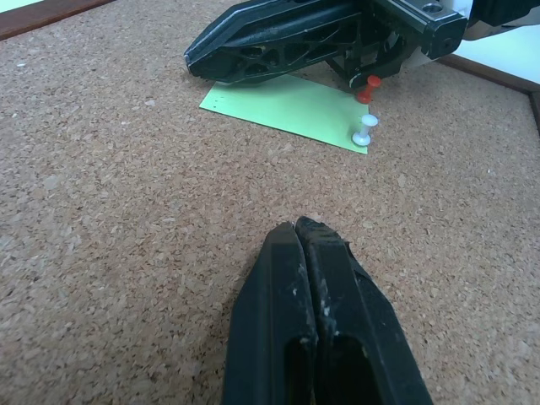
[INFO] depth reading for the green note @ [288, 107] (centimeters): 15.6
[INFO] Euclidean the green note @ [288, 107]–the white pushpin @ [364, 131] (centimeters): 3.8
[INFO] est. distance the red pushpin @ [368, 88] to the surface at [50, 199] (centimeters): 14.8
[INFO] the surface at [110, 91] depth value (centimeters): 14.1
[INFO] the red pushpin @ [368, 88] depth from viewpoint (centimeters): 16.9
